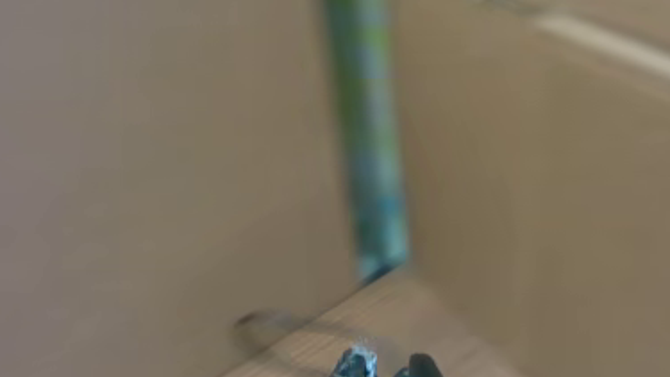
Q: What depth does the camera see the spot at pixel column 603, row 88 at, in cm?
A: The camera is 37.4 cm from the spot at pixel column 603, row 88.
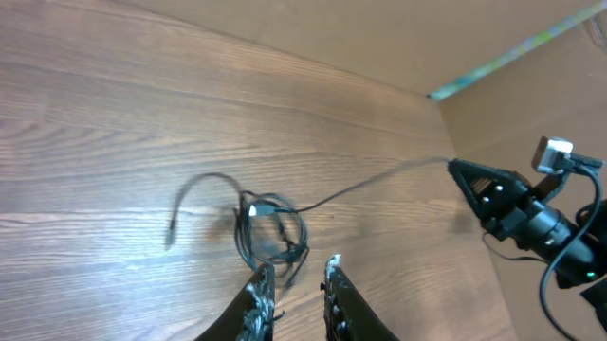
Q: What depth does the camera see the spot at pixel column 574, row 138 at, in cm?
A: The camera is 82.1 cm from the spot at pixel column 574, row 138.
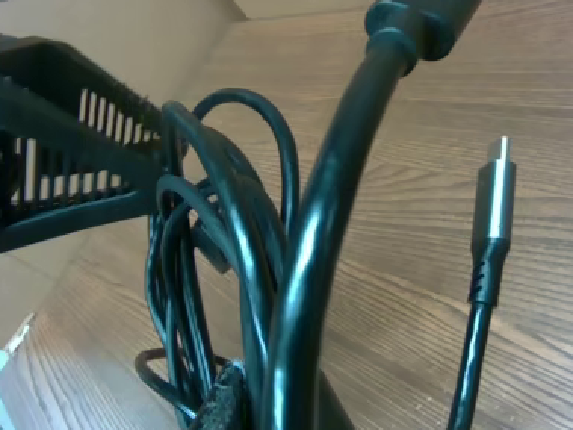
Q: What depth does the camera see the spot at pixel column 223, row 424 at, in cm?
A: The camera is 6.9 cm from the spot at pixel column 223, row 424.
